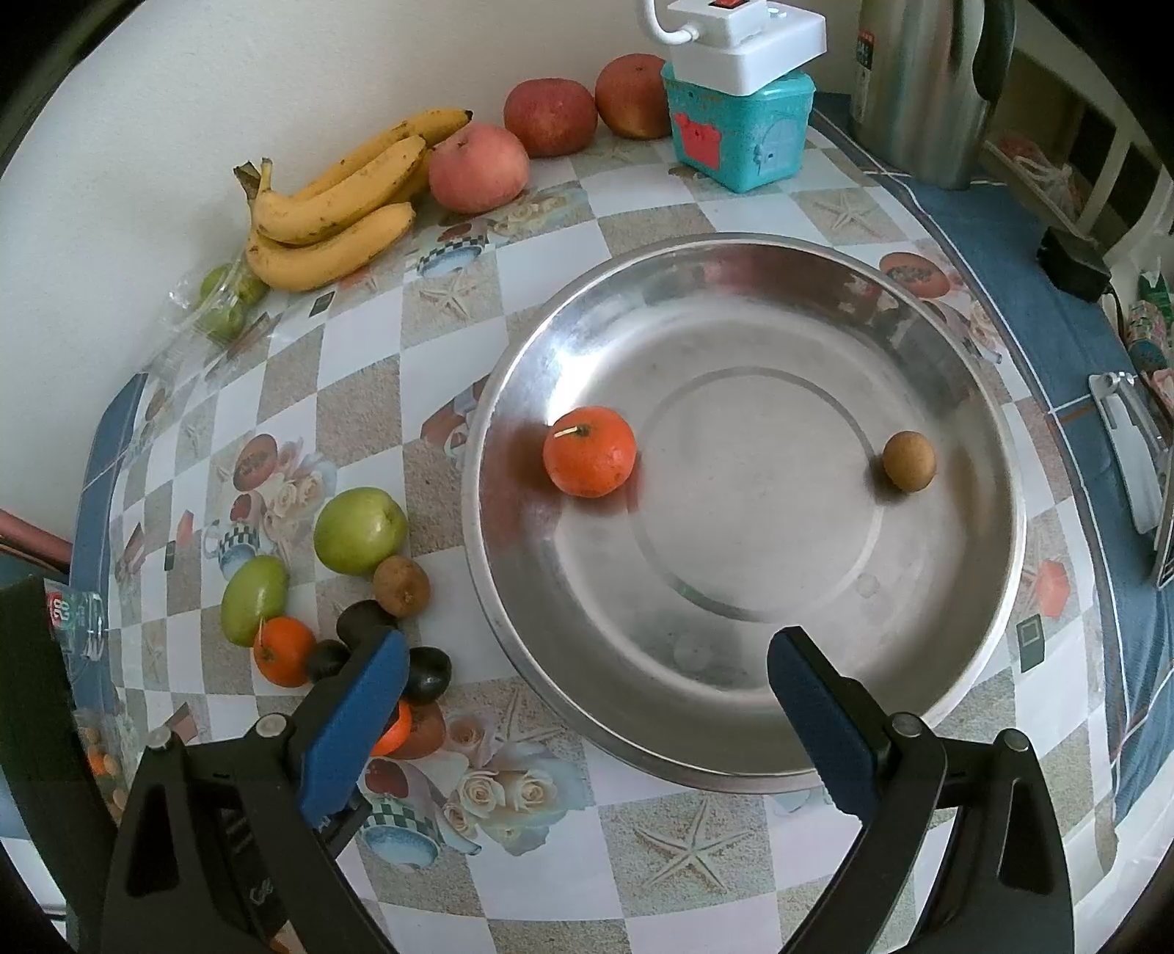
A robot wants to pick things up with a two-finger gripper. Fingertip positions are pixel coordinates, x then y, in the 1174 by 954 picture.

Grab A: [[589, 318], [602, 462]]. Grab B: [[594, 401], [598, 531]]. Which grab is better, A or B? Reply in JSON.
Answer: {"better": "B", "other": "finger_hits_object"}

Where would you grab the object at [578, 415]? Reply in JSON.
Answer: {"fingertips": [[578, 403], [611, 528]]}

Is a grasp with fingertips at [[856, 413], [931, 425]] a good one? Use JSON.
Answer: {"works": false, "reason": "misses"}

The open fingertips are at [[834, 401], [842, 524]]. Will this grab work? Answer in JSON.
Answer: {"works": false, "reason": "misses"}

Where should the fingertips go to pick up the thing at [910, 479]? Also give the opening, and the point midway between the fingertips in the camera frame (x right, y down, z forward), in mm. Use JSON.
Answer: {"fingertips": [[869, 425], [932, 513]], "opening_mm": 48, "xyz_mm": [136, -16, 158]}

